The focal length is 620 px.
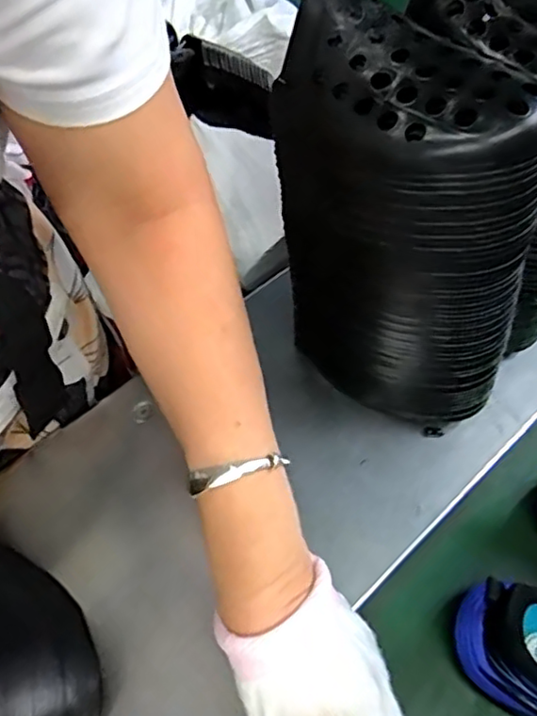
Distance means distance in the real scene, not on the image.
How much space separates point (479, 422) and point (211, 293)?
0.274 metres

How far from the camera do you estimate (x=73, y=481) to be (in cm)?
53.4

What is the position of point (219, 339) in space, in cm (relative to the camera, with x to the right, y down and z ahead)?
(-2.4, -1.0, 30.8)

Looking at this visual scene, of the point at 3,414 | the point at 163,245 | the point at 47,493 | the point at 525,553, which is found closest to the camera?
the point at 163,245

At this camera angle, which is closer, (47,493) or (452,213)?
(452,213)

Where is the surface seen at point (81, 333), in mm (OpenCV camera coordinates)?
(-141, -21, 477)

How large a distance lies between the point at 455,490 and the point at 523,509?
2.57 inches

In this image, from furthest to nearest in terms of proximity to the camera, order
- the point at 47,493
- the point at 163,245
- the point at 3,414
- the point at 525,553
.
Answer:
the point at 47,493
the point at 525,553
the point at 3,414
the point at 163,245

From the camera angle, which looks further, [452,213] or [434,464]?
[434,464]

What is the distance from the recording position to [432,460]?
0.467m

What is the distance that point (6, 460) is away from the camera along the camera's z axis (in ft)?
1.618

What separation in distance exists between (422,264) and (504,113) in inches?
3.73

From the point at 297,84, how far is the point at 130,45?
0.122 metres

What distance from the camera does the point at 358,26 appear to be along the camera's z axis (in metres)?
0.298

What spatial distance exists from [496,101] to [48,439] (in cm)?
40.7

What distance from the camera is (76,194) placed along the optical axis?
0.926 ft

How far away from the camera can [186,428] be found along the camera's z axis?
1.044ft

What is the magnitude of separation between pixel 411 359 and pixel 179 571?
36.5 centimetres

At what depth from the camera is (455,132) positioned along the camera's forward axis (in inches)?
10.83

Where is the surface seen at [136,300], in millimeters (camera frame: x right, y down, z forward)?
(-64, -29, 304)

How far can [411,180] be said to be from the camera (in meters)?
0.300

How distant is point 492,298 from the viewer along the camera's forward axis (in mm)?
354

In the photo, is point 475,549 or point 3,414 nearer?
point 3,414
